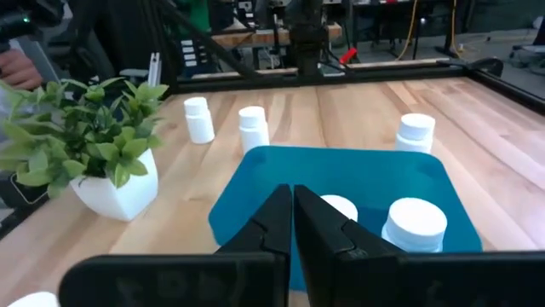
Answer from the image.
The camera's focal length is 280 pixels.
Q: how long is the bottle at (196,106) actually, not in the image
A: 7.8 cm.
